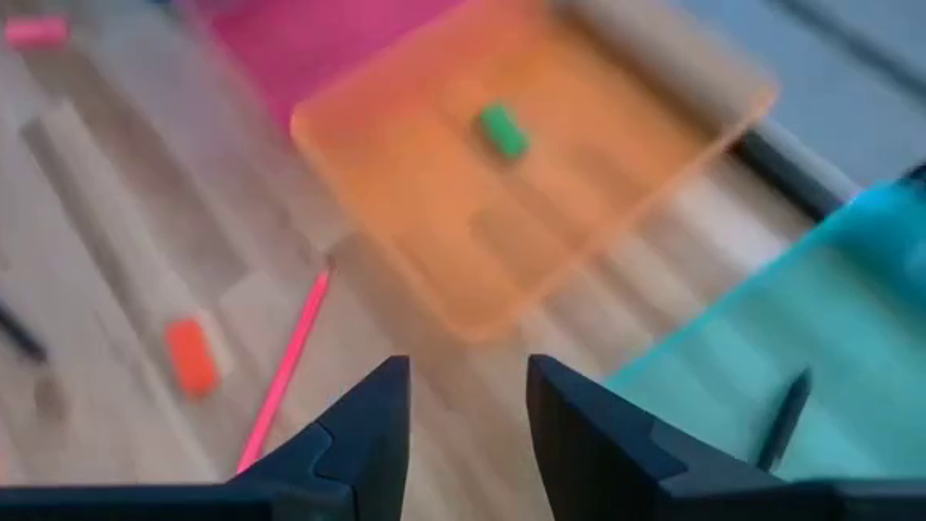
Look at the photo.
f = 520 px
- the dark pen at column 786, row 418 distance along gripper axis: 16 centimeters
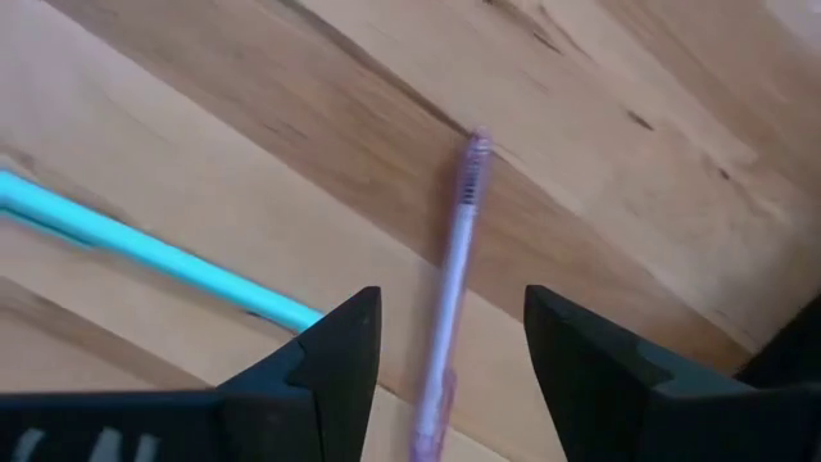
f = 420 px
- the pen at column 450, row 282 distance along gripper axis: 4 centimeters
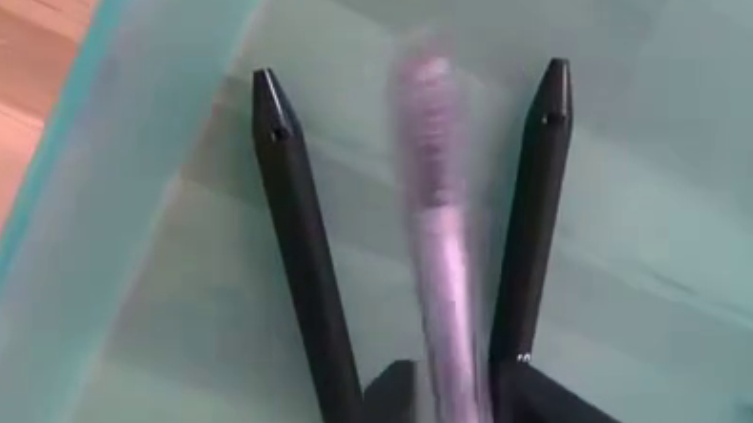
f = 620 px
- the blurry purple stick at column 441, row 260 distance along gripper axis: 4 centimeters
